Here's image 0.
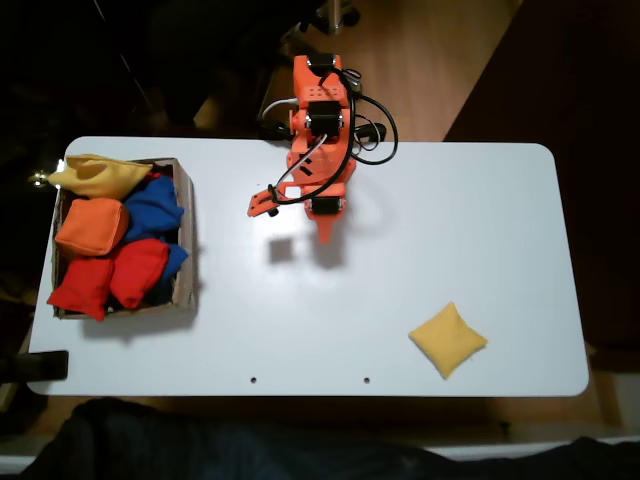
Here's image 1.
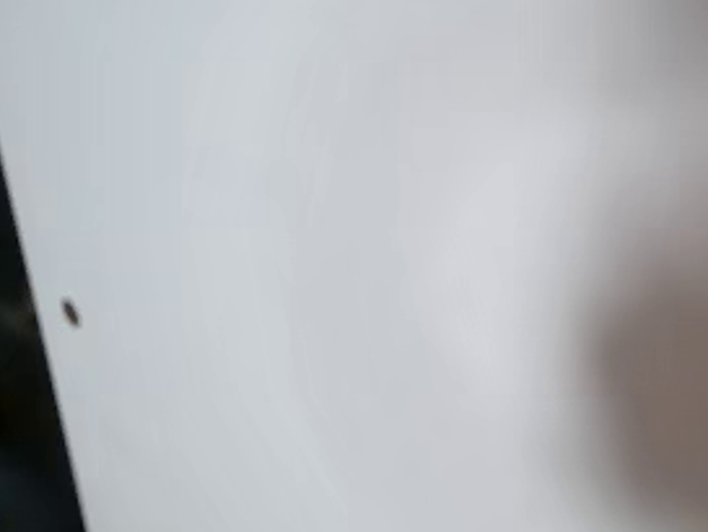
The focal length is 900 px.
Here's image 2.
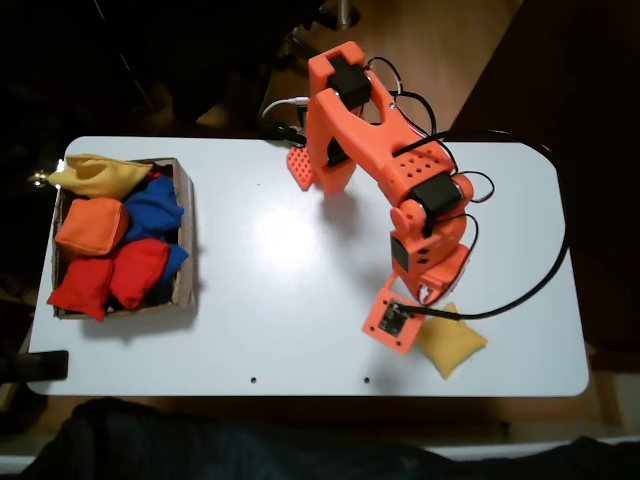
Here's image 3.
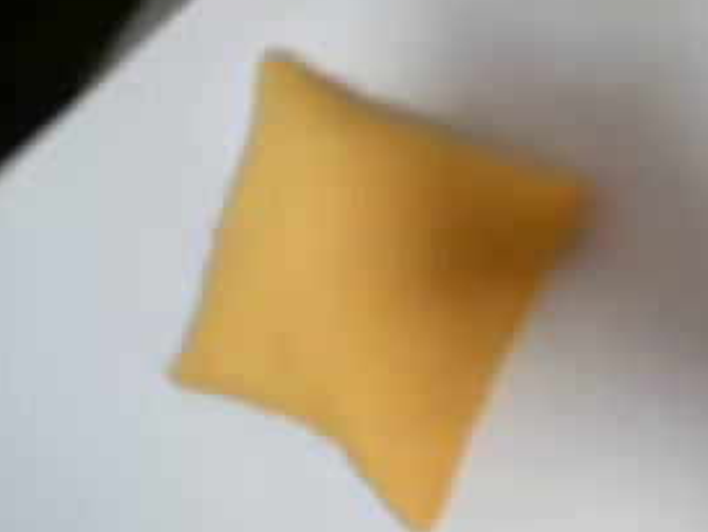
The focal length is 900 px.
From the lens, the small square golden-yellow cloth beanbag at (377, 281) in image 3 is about 20.6 centimeters away.
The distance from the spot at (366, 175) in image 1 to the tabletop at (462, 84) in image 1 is 2.8 centimeters.
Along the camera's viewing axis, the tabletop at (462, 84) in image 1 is 12.4 centimeters out.
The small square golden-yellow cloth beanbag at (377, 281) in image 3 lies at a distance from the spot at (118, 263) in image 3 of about 8.9 centimeters.
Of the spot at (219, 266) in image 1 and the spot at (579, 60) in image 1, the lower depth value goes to the spot at (579, 60) in image 1.
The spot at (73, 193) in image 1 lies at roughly 22.9 centimeters from the camera.
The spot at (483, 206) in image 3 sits 19.5 centimeters from the camera.
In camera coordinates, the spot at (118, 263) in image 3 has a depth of 26.2 centimeters.
